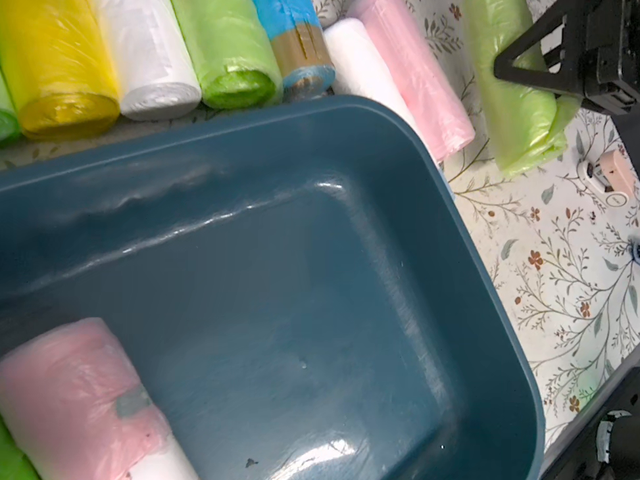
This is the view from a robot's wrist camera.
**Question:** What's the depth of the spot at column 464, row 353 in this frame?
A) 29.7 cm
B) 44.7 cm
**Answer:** A

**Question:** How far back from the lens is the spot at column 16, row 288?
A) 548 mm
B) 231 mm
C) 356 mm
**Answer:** B

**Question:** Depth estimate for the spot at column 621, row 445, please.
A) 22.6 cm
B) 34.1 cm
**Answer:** B

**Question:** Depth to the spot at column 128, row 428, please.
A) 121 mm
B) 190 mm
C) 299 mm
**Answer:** B

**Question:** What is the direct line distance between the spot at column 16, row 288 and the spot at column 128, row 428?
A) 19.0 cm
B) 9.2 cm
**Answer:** B

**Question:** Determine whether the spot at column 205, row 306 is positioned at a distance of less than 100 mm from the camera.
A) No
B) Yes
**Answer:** A

